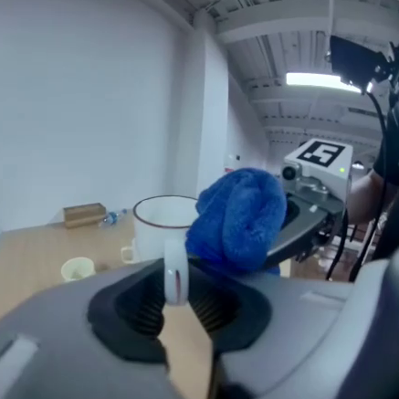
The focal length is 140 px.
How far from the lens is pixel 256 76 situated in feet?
6.508

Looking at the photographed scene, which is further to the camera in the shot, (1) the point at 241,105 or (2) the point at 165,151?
(1) the point at 241,105

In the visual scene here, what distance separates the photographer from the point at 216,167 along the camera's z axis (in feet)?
4.434

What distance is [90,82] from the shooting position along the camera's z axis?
1.475 ft

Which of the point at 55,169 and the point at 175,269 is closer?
the point at 175,269

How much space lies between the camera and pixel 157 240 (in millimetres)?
105

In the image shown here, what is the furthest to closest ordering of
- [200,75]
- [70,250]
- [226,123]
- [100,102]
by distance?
1. [226,123]
2. [200,75]
3. [100,102]
4. [70,250]

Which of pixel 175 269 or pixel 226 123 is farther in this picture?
pixel 226 123

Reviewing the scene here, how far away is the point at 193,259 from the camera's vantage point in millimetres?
101

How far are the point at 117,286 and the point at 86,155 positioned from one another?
82.7cm

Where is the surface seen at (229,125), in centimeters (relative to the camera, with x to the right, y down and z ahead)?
(52.9, -118.8, 210.0)

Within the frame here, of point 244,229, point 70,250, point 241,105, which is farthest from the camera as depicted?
point 241,105

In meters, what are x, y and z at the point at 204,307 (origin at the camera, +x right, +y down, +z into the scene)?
(0.007, 0.075, 0.084)

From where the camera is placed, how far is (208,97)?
103.1cm

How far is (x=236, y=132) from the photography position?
2.373m

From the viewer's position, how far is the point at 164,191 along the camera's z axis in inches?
45.14

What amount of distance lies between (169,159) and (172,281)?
44.34 inches

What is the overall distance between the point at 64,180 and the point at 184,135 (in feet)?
3.199

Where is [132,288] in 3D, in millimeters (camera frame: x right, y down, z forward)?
(-34, 49, 62)

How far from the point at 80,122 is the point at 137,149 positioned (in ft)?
1.352

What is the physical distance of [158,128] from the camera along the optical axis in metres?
0.942

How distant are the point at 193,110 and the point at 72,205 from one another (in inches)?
45.40

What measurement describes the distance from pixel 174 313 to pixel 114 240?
406mm
